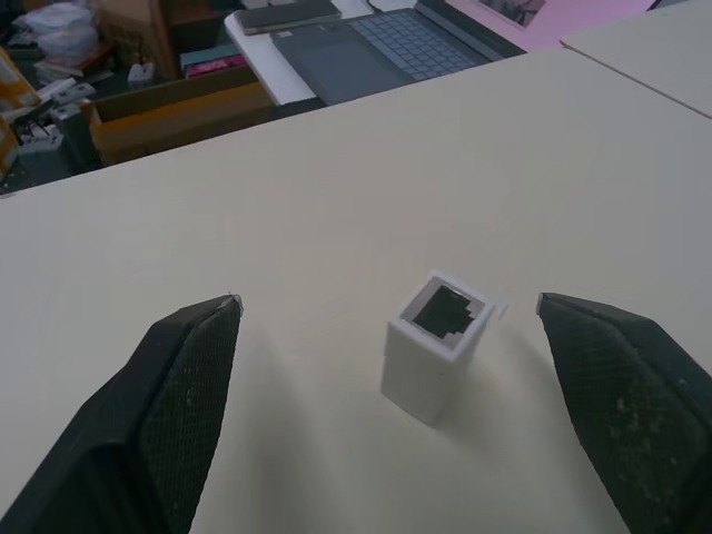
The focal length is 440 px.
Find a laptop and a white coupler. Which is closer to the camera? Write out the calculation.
Laptop: at (378, 46), depth ≈ 52.4 cm
White coupler: at (436, 346), depth ≈ 8.9 cm
Depths: 8.9 < 52.4
Answer: white coupler
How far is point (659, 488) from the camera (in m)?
0.063
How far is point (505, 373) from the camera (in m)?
0.120
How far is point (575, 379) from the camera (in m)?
0.088
